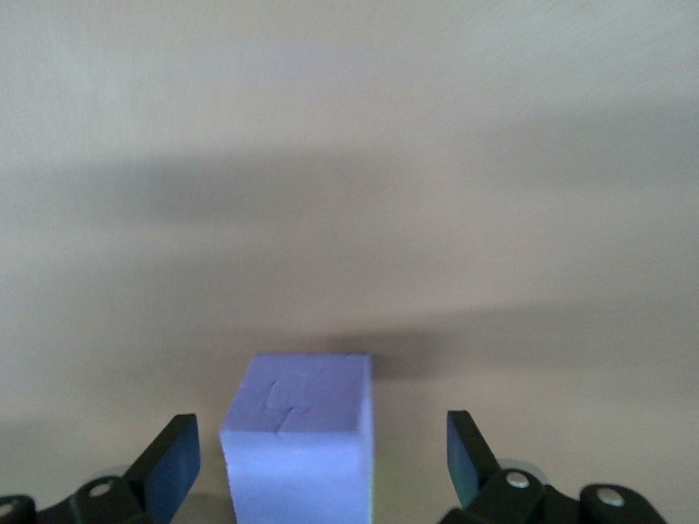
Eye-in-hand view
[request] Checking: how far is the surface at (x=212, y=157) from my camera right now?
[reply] 192 mm.
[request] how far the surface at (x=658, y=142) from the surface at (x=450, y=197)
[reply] 89 mm.
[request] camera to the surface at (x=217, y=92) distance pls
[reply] 185 mm.
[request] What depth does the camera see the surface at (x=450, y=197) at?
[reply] 193 mm.
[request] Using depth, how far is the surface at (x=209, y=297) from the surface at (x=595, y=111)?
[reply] 196 mm.
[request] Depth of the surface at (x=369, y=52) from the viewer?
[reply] 176 mm.
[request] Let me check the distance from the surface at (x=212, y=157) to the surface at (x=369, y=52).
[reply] 83 mm.
